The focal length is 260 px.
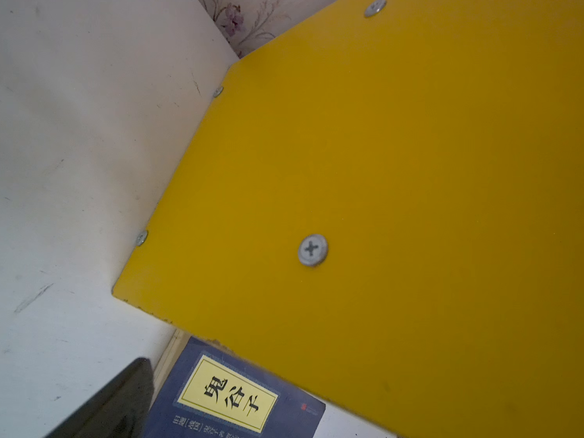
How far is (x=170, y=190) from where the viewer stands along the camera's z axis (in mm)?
181

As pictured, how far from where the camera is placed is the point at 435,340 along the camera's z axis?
0.059m

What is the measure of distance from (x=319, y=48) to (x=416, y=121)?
9.4cm

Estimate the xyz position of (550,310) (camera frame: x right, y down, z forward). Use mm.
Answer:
(49, 16, 51)

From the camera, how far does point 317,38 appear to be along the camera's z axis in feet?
0.529

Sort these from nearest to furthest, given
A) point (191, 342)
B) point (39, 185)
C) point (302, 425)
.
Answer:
1. point (39, 185)
2. point (191, 342)
3. point (302, 425)

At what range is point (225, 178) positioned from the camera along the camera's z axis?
0.476 feet

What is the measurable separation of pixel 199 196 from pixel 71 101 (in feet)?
0.289

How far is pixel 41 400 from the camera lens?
13.3cm

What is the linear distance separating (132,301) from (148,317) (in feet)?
0.147

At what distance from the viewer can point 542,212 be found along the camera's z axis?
59mm

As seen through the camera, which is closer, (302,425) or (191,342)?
(191,342)

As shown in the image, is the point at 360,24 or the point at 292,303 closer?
the point at 292,303

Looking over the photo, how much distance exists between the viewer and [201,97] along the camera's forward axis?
0.700 feet

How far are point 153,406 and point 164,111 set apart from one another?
0.185m

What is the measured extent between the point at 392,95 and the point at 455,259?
6.5 cm

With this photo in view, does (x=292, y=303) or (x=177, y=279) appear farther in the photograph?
(x=177, y=279)

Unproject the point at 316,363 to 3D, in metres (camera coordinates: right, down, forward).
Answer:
(0.006, 0.036, 0.070)

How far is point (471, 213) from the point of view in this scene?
0.067 meters

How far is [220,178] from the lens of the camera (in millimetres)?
148

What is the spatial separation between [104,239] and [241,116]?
0.112 metres

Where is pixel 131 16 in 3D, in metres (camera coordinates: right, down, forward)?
(-0.108, -0.126, 0.172)

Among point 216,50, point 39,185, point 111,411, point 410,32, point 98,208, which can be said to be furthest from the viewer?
point 216,50
